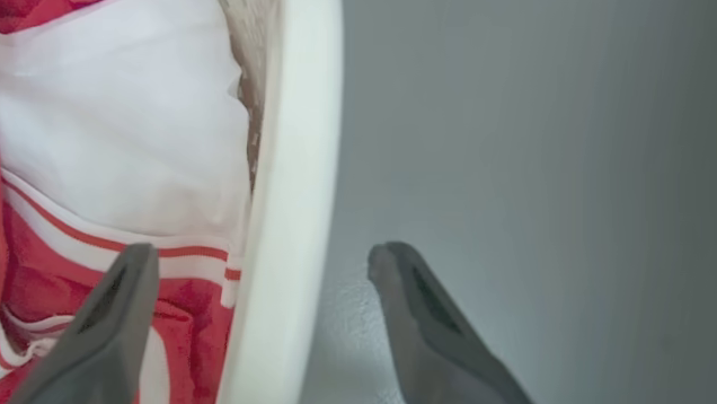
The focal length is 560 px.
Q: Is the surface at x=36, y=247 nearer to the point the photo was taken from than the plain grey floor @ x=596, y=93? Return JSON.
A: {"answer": true}
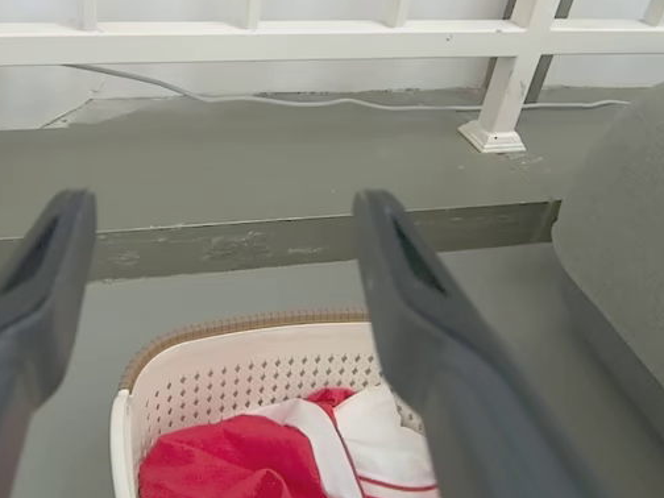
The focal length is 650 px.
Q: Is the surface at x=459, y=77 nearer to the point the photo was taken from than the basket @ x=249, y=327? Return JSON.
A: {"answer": false}
